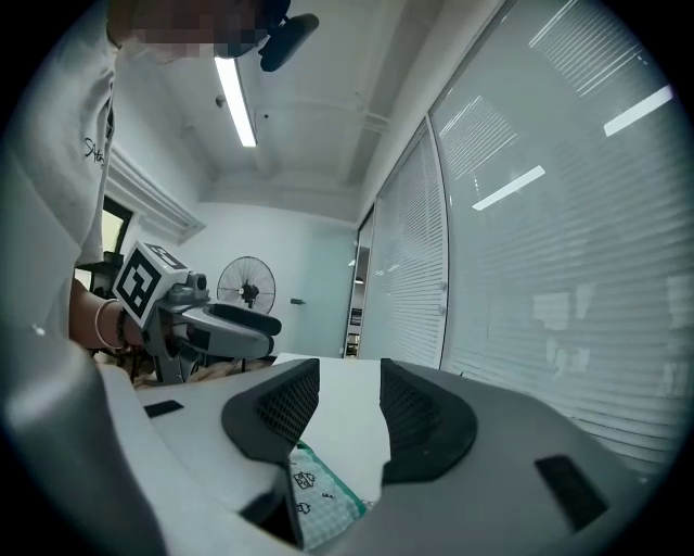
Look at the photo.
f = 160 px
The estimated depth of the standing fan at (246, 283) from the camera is 1662 millimeters.
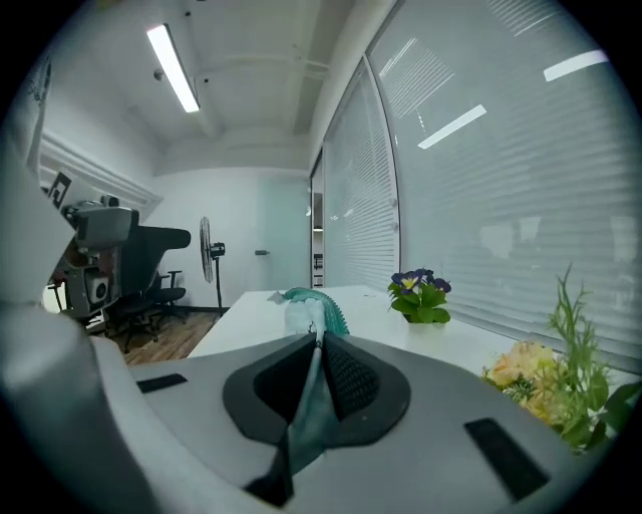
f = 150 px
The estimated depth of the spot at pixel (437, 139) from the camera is 332 millimeters.
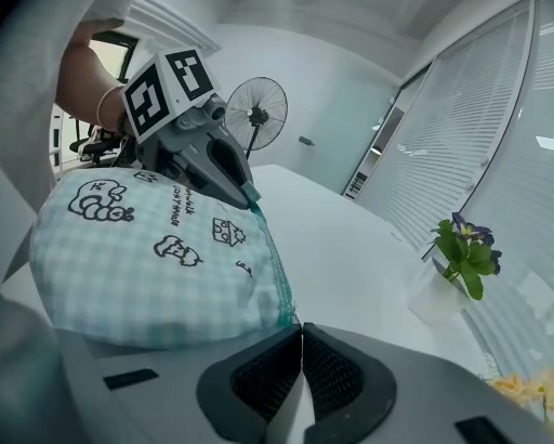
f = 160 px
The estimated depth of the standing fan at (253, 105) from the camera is 1584 millimeters.
